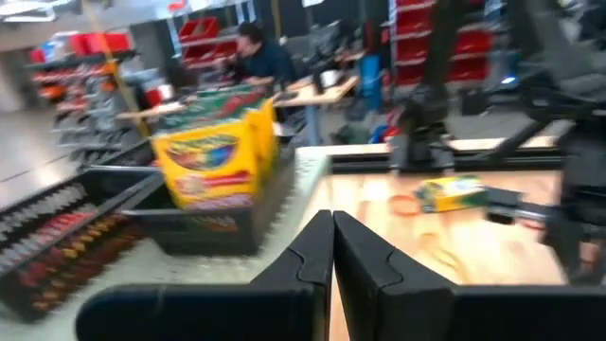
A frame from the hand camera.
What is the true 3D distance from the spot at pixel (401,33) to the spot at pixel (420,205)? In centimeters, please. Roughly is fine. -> ~390 cm.
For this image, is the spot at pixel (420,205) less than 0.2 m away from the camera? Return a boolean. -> False
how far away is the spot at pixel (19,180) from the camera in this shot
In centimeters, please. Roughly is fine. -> ~344 cm.
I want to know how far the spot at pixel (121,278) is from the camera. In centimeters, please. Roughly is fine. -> ~24 cm.
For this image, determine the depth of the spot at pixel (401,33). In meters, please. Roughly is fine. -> ~3.84 m.
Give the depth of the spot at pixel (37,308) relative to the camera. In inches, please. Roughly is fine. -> ~8 in.
